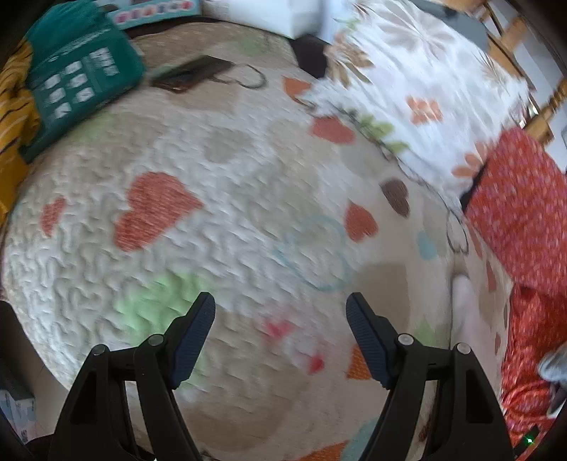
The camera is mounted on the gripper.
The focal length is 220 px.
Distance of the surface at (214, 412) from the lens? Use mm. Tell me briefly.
That's 130 millimeters.
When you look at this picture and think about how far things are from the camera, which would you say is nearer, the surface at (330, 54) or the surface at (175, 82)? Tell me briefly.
The closer one is the surface at (175, 82).
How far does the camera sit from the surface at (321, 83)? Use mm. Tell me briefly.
The surface at (321, 83) sits about 366 millimeters away.
